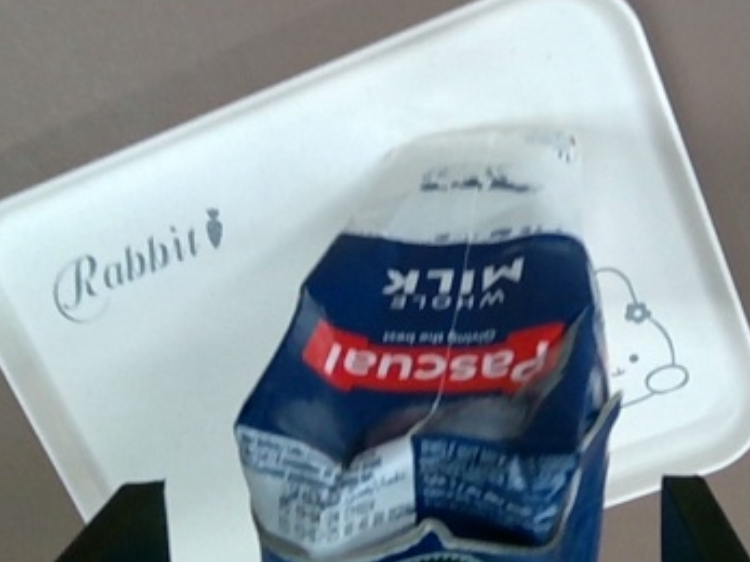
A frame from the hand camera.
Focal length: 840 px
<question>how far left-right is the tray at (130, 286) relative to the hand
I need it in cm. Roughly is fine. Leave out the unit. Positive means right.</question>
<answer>-13</answer>
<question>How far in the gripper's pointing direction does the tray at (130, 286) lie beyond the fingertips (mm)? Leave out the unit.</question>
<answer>191</answer>
